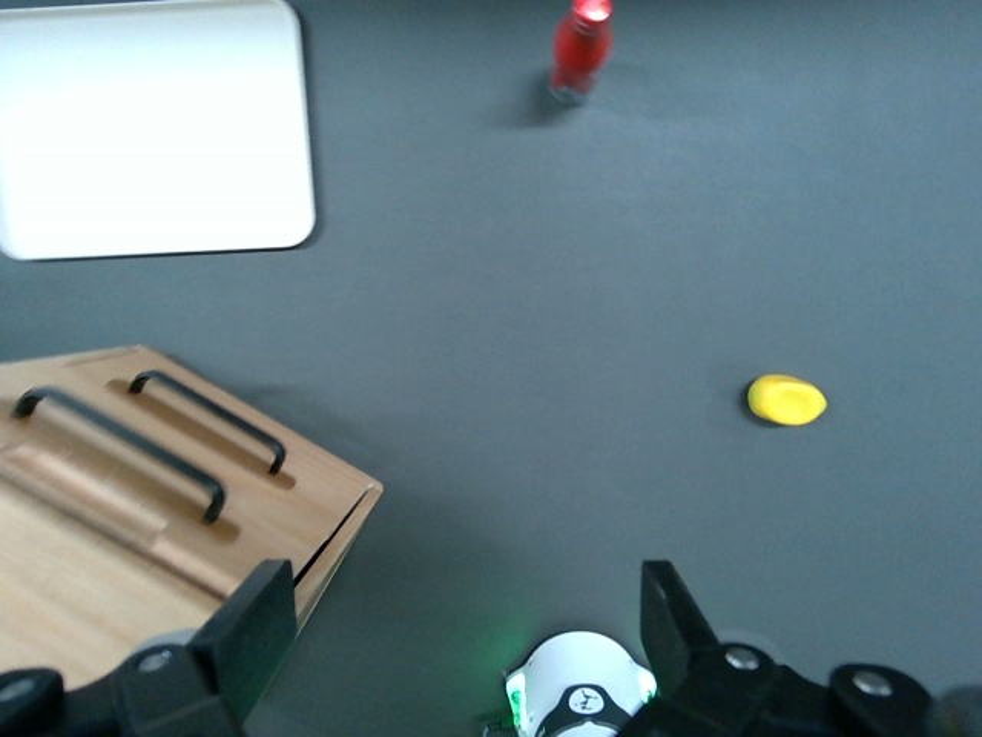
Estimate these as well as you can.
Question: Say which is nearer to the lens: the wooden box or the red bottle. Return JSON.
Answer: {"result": "wooden box"}

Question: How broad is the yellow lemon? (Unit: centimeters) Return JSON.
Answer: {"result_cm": 5.5}

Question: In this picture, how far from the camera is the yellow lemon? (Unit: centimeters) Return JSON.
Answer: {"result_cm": 65.3}

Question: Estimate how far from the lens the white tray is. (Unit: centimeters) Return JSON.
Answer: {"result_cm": 66.8}

